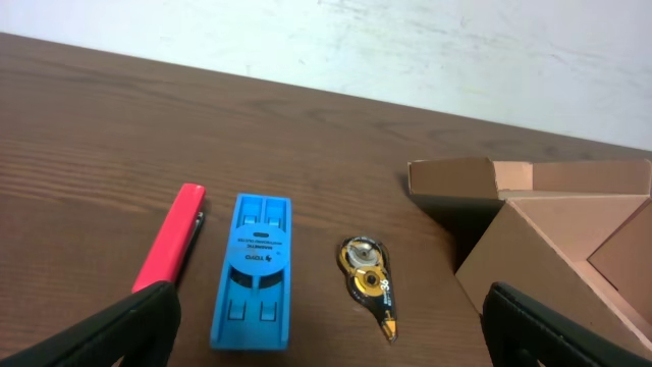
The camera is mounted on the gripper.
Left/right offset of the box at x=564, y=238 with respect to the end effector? 23.6 cm to the right
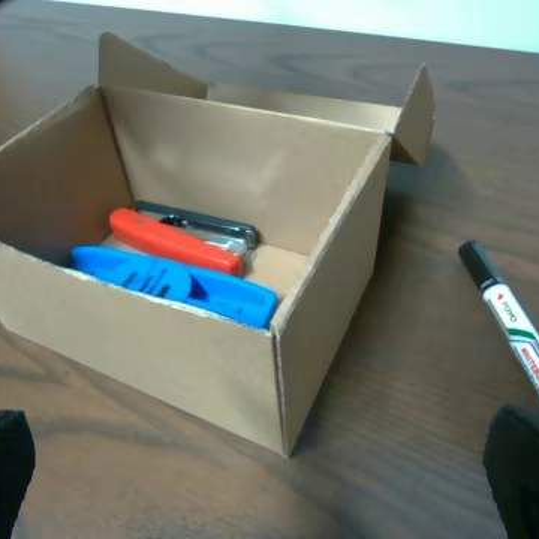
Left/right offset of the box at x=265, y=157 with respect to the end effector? 0.6 cm to the right
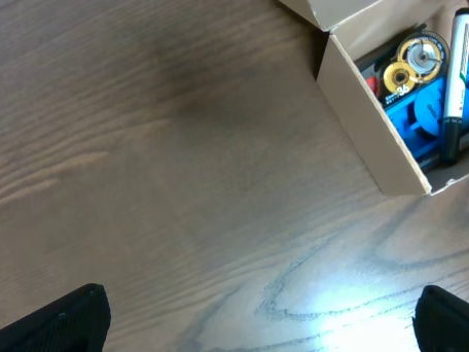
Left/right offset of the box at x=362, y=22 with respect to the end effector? 7.9 cm to the right
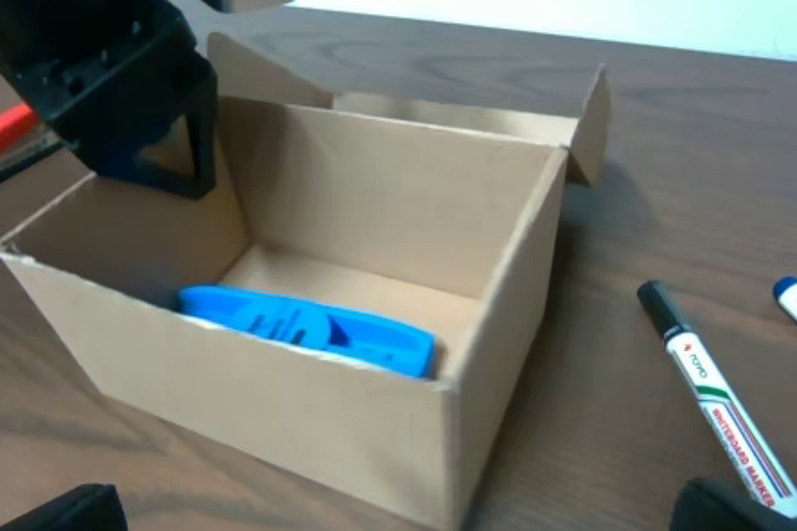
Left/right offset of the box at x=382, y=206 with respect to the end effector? 0.6 cm to the left
